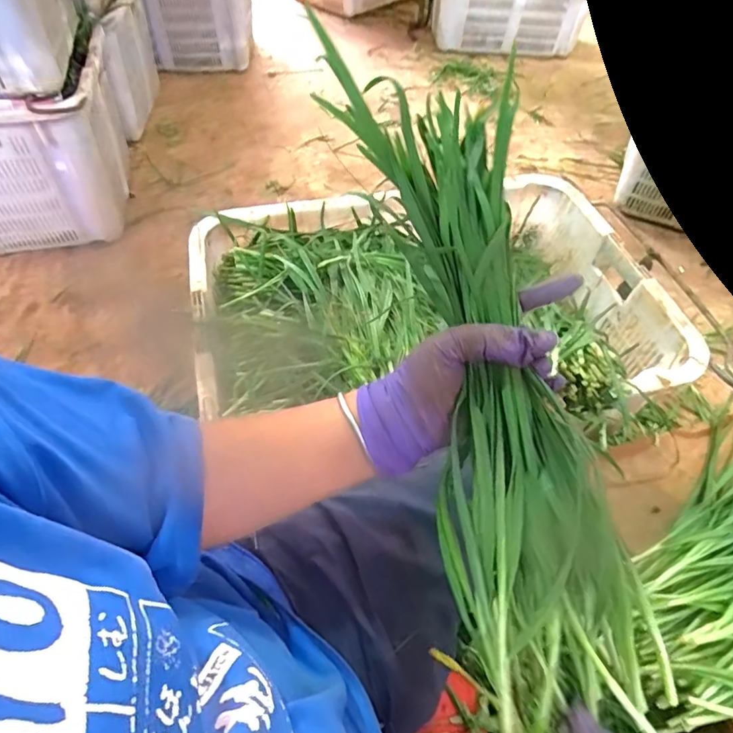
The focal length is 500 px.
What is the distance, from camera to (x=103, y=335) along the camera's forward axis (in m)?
1.101

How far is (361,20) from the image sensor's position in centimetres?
219.2

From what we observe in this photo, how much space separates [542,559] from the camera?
12.27 inches

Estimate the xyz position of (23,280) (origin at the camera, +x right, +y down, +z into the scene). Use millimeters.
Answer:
(-818, -205, 1179)

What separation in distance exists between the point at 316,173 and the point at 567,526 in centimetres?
135.2

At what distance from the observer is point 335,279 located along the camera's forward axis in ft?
2.388

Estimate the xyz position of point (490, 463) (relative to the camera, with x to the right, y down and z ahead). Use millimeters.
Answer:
(82, 64, 330)

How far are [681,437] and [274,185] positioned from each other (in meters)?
1.202

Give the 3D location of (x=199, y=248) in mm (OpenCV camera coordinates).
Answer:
(-246, -173, 728)

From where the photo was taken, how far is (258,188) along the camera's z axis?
1421mm

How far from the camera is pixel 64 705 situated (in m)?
0.158

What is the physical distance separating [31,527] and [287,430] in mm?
174

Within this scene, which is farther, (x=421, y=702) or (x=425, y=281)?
(x=421, y=702)

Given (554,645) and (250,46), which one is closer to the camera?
(554,645)

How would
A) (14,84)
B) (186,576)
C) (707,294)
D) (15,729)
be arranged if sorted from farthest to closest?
(707,294) → (14,84) → (186,576) → (15,729)

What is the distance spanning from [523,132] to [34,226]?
1.570 metres

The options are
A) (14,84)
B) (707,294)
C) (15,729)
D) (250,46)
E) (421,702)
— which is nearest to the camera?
(15,729)

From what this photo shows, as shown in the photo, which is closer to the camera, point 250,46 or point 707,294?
point 707,294

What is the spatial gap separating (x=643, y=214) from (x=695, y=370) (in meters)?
1.028

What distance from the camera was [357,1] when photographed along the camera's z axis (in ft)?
6.819

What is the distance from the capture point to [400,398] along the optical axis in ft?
1.093

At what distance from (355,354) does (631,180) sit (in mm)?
1266

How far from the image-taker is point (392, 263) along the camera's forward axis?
0.792m
